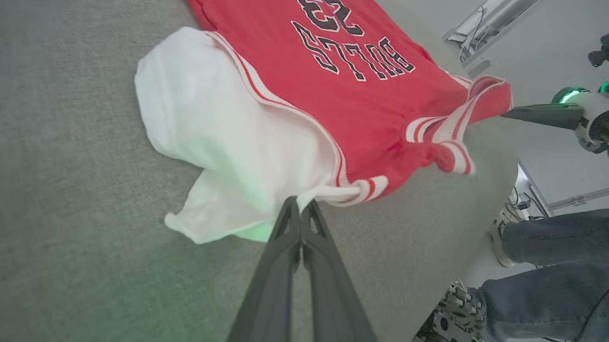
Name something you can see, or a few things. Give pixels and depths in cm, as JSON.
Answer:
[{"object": "garment", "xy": [333, 80], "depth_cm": 22.1}]

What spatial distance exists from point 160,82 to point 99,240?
0.290 feet

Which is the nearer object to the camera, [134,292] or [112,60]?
[134,292]

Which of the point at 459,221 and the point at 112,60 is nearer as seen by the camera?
the point at 112,60

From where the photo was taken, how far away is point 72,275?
9.8 centimetres

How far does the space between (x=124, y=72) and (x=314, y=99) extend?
134mm

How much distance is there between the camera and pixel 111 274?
0.344ft

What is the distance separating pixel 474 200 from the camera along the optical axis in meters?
0.309

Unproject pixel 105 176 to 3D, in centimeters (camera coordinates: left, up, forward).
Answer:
(10.3, 0.2, 11.6)

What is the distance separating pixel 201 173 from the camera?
0.460ft

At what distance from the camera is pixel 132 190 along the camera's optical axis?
12.1 centimetres

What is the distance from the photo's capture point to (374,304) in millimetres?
173

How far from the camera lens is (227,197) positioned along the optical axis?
0.127 meters

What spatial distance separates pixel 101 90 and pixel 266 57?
0.381ft

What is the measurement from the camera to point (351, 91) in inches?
8.99

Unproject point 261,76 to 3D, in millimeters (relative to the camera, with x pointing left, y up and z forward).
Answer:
(34, 80, 176)

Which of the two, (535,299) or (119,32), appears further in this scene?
(535,299)

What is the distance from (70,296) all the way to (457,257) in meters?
0.305
